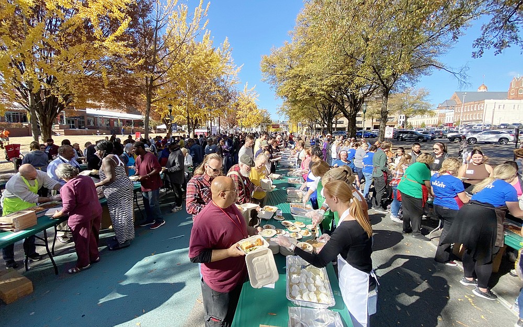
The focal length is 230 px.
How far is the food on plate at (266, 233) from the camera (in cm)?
303.7
